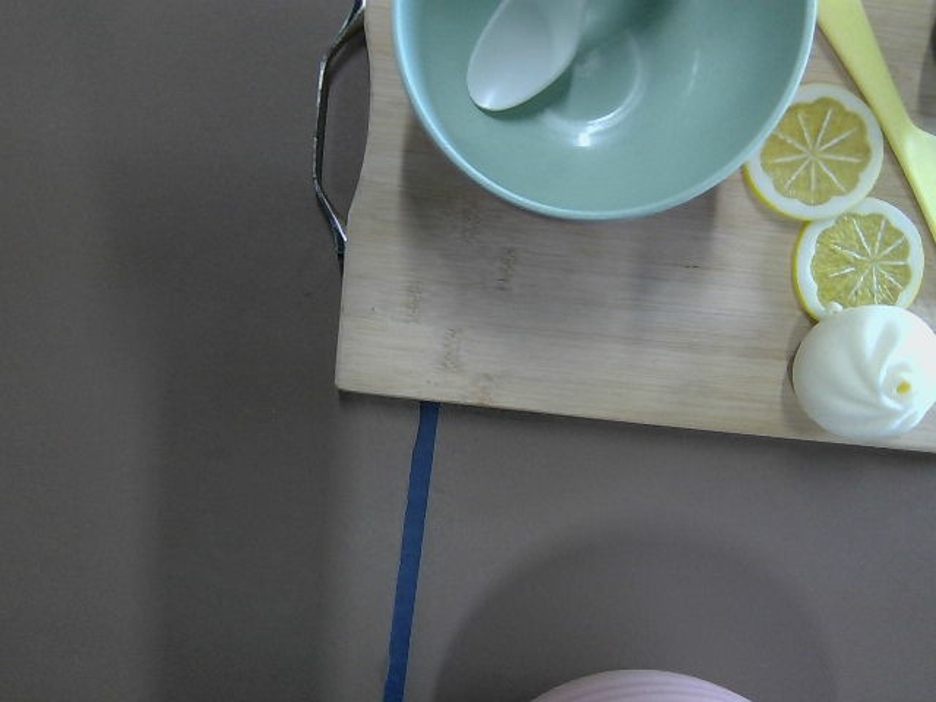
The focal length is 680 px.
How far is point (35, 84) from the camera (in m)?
0.301
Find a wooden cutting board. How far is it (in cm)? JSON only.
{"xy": [664, 321], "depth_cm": 30.5}
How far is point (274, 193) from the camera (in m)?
0.307
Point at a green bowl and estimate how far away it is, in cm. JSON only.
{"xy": [677, 87], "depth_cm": 26.1}
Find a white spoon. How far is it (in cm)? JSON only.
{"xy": [528, 43], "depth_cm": 25.8}
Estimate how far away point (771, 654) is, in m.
0.333
